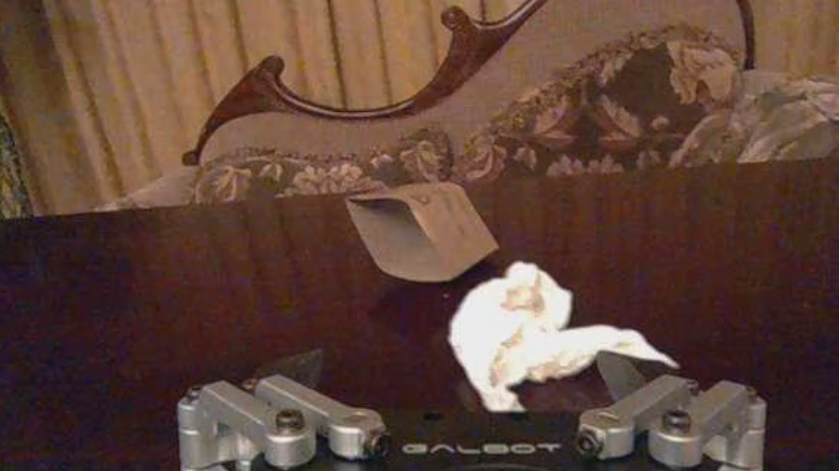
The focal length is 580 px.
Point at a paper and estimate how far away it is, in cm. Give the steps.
Pixel: (402, 223)
Edges: (371, 255), (468, 199)
Apparent size = √((468 − 371)² + (255 − 199)²) = 112 px
Real size ≈ 7.8 cm
Distance = focal length × real size ÷ apparent size = 580 × 7.8 ÷ 112 = 40.4 cm
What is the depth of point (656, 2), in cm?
152.3
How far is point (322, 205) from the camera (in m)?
0.56
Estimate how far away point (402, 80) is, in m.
2.25
